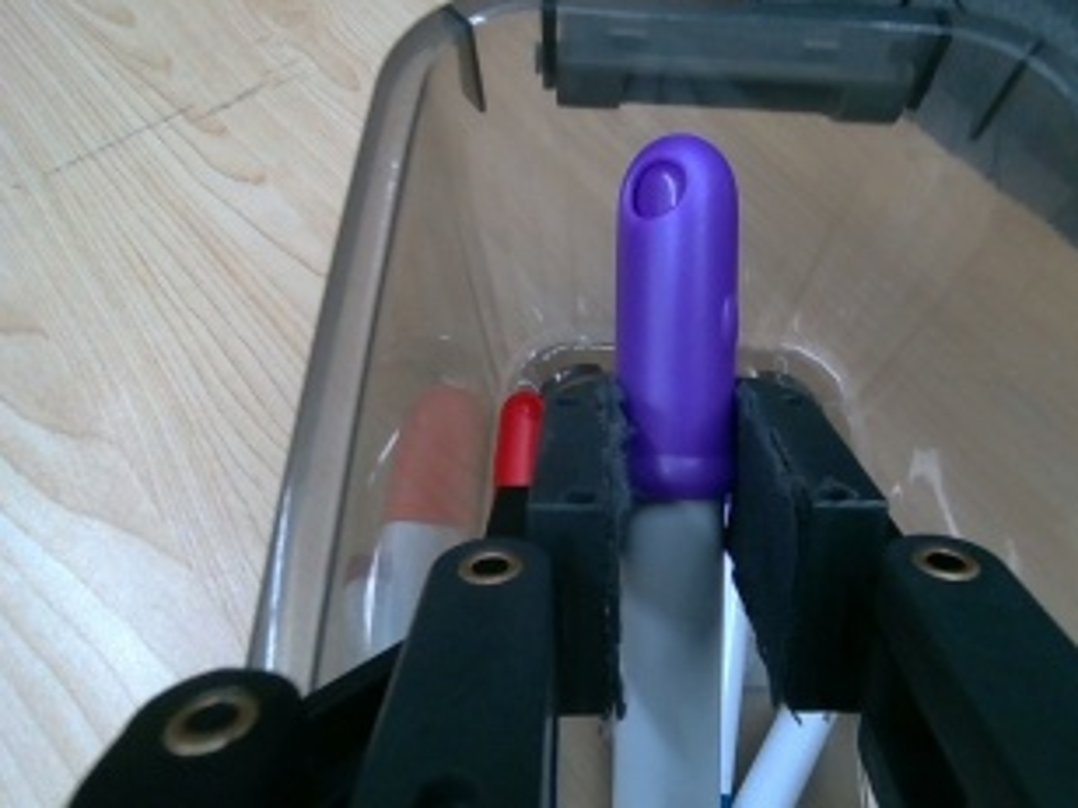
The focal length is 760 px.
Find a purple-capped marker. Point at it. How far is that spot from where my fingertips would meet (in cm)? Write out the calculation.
Where the fingertips would meet: at (671, 432), depth ~ 11.2 cm
Purple-capped marker: at (677, 204), depth ~ 11.1 cm
Ahead = object depth - fingertip depth = 11.1 - 11.2 = -0.1 cm
Right of the fingertips ~ 0.1 cm
Down from the fingertips ~ -3.3 cm
Straight-line distance = sqrt(ahead**2 + right**2 + down**2) = sqrt((-0.1)**2 + 0.1**2 + (-3.3)**2) = 3.3 cm
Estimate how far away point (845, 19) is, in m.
0.18
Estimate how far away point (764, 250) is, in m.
0.25
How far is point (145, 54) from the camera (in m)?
0.33
